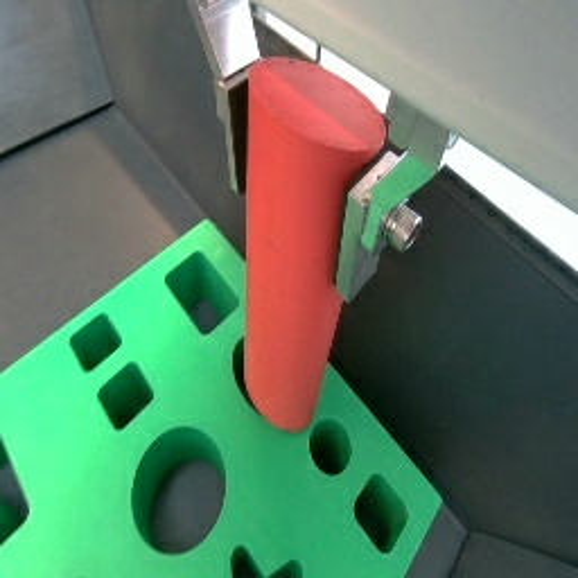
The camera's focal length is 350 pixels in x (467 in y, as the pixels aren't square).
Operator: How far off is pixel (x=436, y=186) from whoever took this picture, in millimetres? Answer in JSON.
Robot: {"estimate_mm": 206}
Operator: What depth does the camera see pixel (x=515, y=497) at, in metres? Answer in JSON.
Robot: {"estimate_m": 0.223}
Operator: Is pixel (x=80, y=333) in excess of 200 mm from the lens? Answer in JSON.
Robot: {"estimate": true}
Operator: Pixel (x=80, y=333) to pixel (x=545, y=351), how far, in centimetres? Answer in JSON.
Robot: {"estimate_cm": 28.8}
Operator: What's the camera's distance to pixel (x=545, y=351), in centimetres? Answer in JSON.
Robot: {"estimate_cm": 19.0}
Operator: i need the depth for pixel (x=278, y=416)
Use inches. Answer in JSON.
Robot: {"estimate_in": 7.9}
